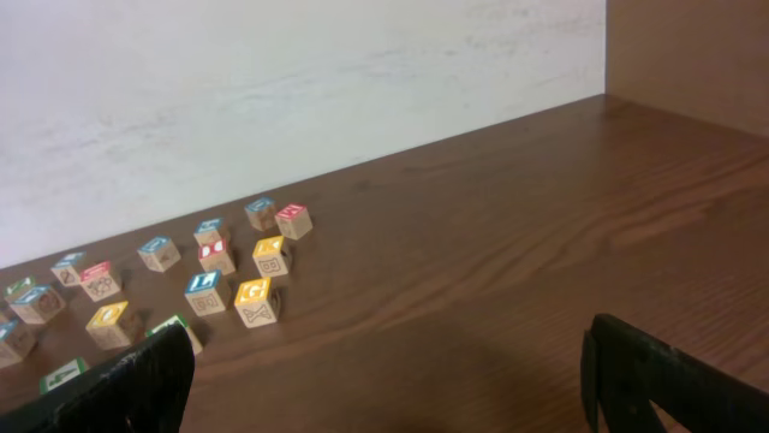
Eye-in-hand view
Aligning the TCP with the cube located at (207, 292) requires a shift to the left.
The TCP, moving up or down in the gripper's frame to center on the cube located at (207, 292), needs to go 150 millimeters down.
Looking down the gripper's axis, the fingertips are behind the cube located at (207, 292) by 232 millimeters.
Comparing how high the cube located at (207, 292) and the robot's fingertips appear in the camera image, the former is higher.
